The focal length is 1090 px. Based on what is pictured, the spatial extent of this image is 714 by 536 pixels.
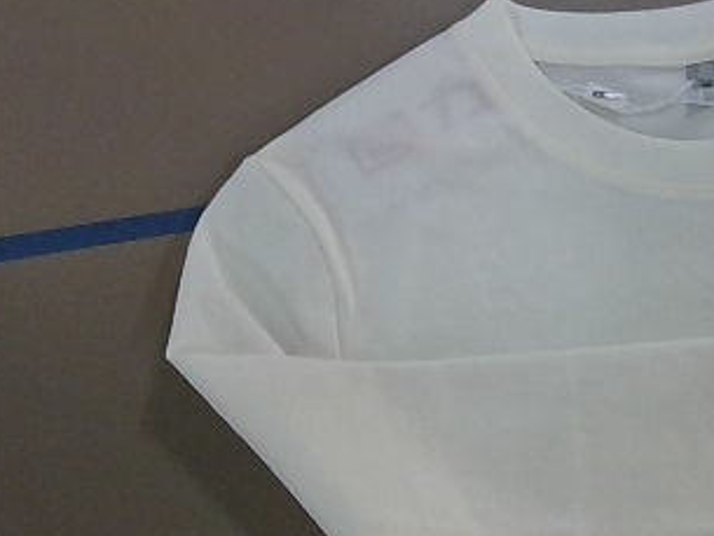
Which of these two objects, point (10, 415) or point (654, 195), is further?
point (654, 195)

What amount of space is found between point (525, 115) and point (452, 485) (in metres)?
0.158

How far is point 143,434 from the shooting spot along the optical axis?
0.422 meters

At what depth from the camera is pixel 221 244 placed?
439 mm

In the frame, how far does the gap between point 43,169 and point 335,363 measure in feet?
0.481

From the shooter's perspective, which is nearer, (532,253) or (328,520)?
(328,520)

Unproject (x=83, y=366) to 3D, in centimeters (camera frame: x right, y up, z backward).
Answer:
(-10.8, -3.9, -42.8)

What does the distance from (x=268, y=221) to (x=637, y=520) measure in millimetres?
184

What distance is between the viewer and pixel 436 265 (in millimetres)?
444

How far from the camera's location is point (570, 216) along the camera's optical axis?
45.3cm

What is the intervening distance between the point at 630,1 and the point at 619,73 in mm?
38

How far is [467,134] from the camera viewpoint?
46.0 centimetres

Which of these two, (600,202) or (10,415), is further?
(600,202)

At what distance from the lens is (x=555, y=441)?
428 mm

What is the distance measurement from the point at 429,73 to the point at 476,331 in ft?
0.372

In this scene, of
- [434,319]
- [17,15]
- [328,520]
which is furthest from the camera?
[17,15]

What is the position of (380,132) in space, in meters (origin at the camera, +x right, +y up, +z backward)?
(0.010, 0.057, -0.457)

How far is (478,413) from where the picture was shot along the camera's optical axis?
430 mm

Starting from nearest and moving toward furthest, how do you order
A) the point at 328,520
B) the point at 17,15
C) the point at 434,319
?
the point at 328,520 < the point at 434,319 < the point at 17,15

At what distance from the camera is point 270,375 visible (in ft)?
1.400

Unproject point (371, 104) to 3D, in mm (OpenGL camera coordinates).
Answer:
(6, 70, -461)

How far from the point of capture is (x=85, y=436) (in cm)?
42.1

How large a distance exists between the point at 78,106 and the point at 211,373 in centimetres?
13.0
